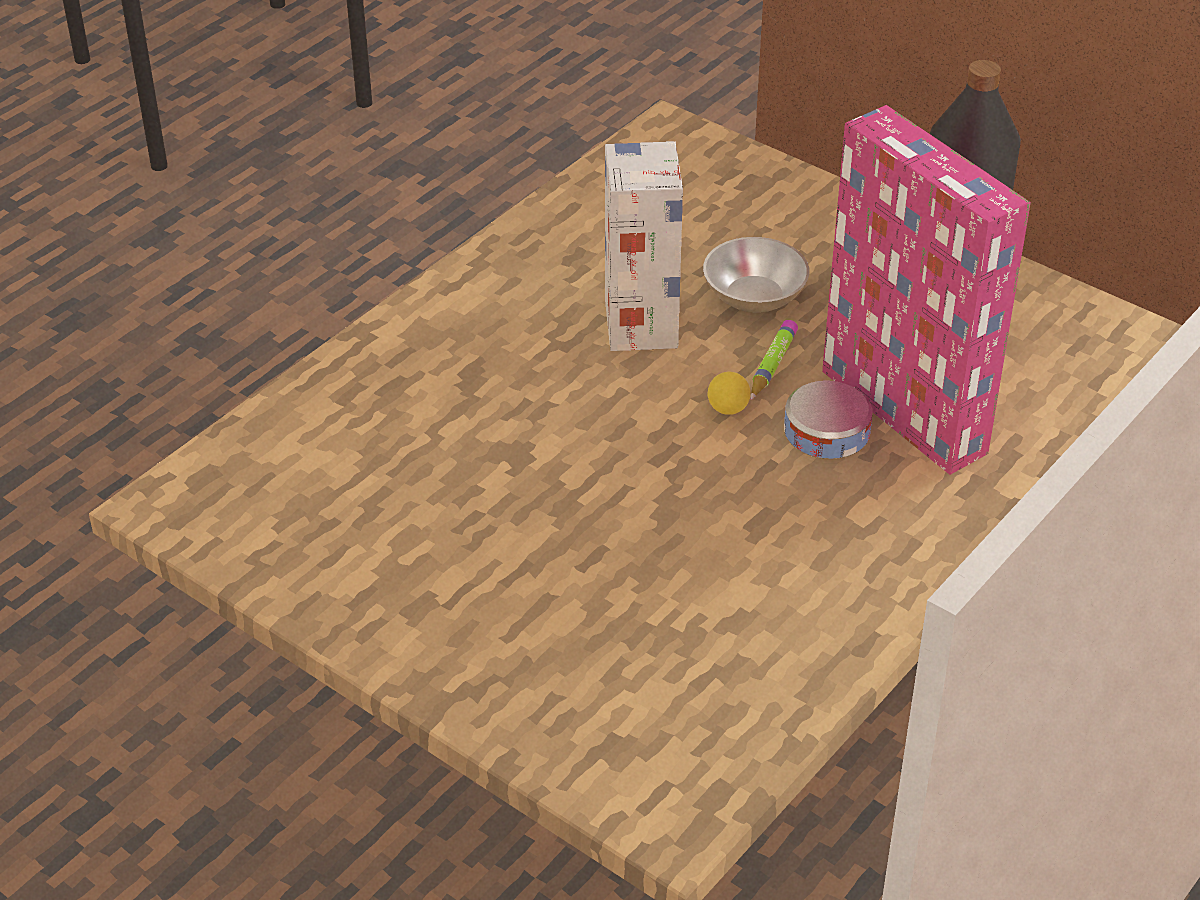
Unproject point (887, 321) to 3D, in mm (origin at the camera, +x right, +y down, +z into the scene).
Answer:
(276, -123, 2021)

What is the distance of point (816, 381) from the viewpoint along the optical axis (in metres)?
2.09

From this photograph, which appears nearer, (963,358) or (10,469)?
(963,358)

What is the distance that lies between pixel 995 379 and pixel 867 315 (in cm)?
14.2

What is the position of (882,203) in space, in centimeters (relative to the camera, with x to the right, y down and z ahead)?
(26.2, -22.8, 195.0)

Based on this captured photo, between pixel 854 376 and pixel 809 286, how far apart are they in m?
0.18

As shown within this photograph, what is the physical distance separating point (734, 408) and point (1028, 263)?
421 mm

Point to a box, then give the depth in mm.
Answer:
[922, 285], 1951 mm

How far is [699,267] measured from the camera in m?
2.28

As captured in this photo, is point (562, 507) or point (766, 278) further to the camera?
point (766, 278)

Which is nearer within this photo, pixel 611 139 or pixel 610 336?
pixel 610 336

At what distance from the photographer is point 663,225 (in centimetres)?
207.2

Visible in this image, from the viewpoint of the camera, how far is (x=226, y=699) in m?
2.69

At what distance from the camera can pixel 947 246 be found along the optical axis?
1.90 m

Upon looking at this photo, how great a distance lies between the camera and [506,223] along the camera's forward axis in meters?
2.34

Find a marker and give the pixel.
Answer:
[773, 356]

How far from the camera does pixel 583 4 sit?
392.5 centimetres

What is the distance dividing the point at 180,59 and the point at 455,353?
1.82 metres

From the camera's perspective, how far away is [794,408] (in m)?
2.06
